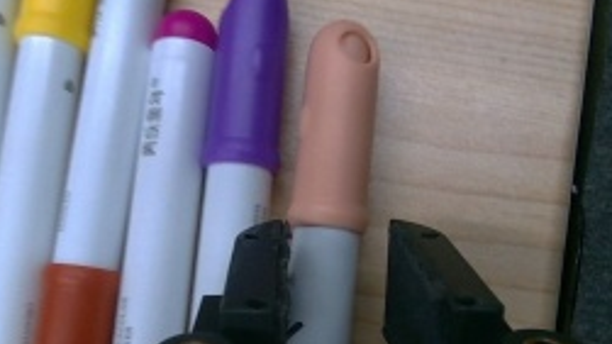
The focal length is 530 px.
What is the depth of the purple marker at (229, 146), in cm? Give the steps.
True span ≈ 1.6 cm
Edge pixels: (203, 144), (276, 150)
Span in the image = √((276 - 203)² + (150 - 144)²) = 73 px
Distance = focal length × true span / span in the image = 530 × 1.6 / 73 = 11.6 cm
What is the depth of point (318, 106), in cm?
11.1
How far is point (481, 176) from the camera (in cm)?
12.3
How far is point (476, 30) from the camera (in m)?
0.13
